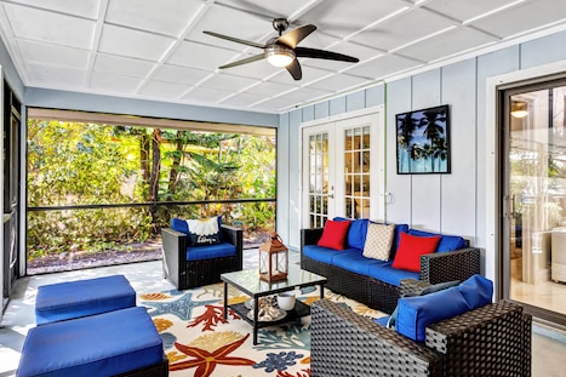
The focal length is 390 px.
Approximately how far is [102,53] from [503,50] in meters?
3.88

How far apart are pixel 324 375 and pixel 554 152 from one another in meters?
2.87

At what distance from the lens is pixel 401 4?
8.57ft

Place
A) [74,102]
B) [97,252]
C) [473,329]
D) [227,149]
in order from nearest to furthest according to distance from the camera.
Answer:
[473,329] → [74,102] → [97,252] → [227,149]

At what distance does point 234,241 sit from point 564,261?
11.7ft

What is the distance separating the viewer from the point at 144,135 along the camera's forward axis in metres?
7.79

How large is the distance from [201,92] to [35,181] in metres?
3.33

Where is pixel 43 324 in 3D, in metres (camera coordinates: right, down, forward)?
(-1.56, 0.88, 2.74)

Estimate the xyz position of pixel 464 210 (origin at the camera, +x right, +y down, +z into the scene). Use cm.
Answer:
(185, 22, 376)

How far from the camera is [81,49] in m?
3.83

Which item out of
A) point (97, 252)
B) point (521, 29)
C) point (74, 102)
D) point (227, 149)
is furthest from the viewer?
point (227, 149)

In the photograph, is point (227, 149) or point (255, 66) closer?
point (255, 66)

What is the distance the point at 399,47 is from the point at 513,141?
55.0 inches

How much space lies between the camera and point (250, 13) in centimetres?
285

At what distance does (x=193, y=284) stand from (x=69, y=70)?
2.85m

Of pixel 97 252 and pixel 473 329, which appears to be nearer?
pixel 473 329

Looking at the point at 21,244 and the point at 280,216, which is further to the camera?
the point at 280,216

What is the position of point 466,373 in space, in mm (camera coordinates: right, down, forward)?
(779, 785, 1615)

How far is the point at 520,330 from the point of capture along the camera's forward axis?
6.01ft

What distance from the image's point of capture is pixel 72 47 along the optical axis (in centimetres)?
380

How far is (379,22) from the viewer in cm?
294

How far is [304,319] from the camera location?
360cm

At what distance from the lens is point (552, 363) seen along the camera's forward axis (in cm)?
267
